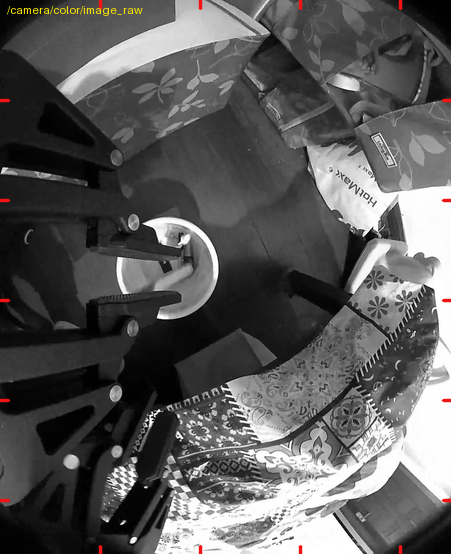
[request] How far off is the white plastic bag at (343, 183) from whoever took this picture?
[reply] 51.6 centimeters.
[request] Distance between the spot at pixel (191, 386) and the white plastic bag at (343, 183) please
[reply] 74.2 centimeters.
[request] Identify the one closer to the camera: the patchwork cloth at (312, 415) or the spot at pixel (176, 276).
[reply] The patchwork cloth at (312, 415).
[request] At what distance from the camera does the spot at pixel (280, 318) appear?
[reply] 69.0 centimeters.
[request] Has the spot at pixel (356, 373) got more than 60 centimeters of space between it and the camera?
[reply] Nope.
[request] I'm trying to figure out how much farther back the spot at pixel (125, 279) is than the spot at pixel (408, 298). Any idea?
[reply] 12.3 centimeters.
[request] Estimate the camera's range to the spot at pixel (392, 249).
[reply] 57.9 centimeters.
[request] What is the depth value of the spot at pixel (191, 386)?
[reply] 55.5 centimeters.
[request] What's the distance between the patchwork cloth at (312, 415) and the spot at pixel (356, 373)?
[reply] 8.7 centimeters.
